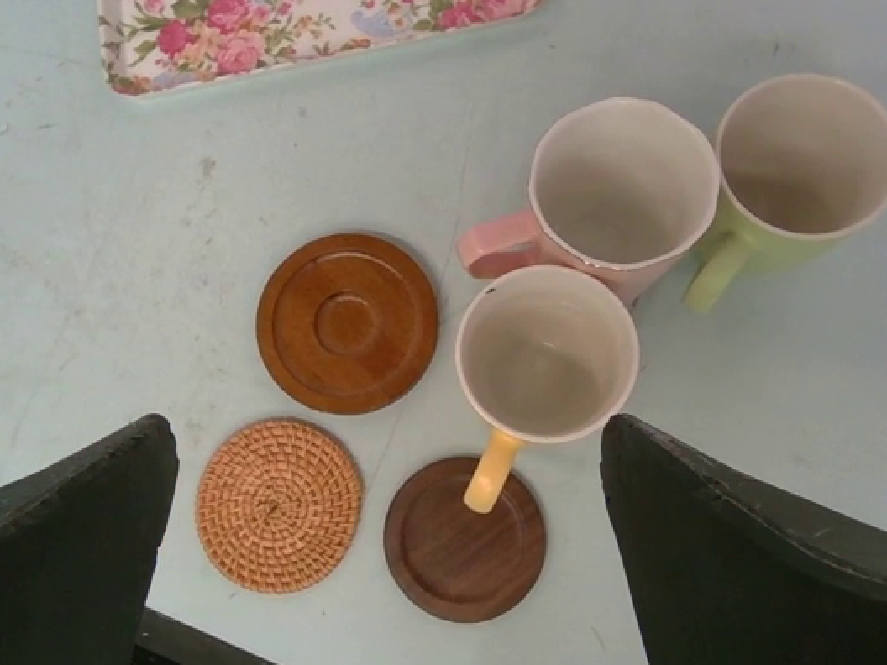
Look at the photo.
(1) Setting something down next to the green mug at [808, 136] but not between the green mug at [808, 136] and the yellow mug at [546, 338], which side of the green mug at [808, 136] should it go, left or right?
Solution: Right.
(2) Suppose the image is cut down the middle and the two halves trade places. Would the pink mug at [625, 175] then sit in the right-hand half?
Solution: No.
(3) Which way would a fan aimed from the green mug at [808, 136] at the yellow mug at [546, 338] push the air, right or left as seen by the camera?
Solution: Left.
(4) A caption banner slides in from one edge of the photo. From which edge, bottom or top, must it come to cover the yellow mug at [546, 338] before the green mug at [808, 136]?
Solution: Bottom.
